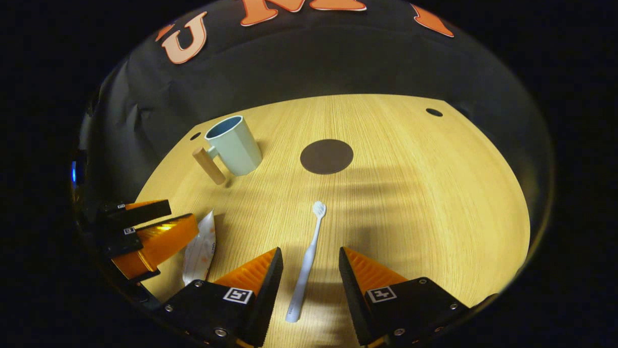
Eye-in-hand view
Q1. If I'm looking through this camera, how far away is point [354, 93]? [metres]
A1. Depth: 0.441 m.

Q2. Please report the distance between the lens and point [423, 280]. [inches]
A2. Looks like 2.2 in.

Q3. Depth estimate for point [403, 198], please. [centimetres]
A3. The camera is 18.4 cm from point [403, 198].

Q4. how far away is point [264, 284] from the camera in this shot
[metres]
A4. Somewhere near 0.079 m.

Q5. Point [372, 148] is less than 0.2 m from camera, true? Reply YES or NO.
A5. NO

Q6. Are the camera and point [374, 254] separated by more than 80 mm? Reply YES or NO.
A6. YES

